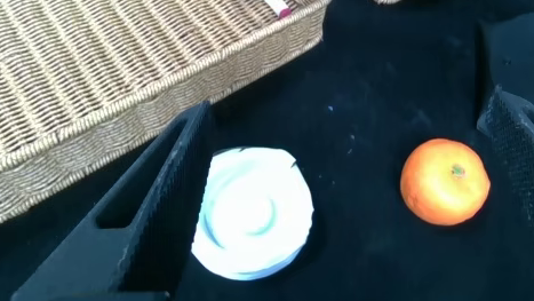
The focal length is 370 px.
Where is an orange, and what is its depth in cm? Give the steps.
Position in the image: (445, 182)
Opposite edges: (404, 162), (484, 202)
Size in the image = √((484 − 404)² + (202 − 162)²) = 89 px
Actual size ≈ 7.3 cm
Depth = focal length × actual size ÷ size in the image = 370 × 7.3 ÷ 89 = 30.3 cm
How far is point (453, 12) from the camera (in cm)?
47.3
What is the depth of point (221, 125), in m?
0.35
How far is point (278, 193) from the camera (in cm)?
29.6
